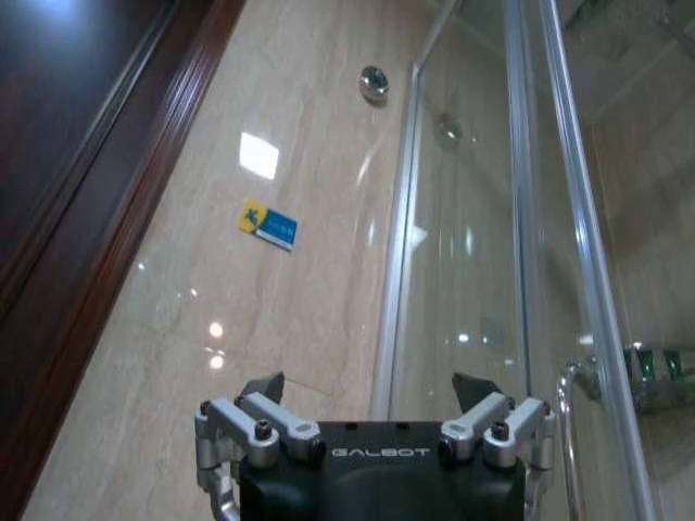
[request] Pixel (x=674, y=115) or pixel (x=254, y=445): which one is farther away from the camera?
[reply] pixel (x=674, y=115)
[request] What's the depth of pixel (x=558, y=151) in this frame in cm? Digits only.
[reply] 47.7
[request] Pixel (x=485, y=319) is how far from pixel (x=674, y=115) in cm? Digits only.
[reply] 115.7
[request] Of pixel (x=479, y=35) and pixel (x=476, y=250), which lies nearer to the camera?
[reply] pixel (x=476, y=250)
[request] depth of pixel (x=605, y=291)
I need it in cm. Digits only.
[reply] 38.0
[request] What's the distance between pixel (x=558, y=151) and pixel (x=476, y=250) in cm? Digits only.
[reply] 16.3
[request] What's the depth to pixel (x=485, y=319) in cm? Digits only.
[reply] 50.9
[request] I want to know how far pixel (x=605, y=291) is from pixel (x=254, y=445). I need it in cm. Digits only.
[reply] 39.7
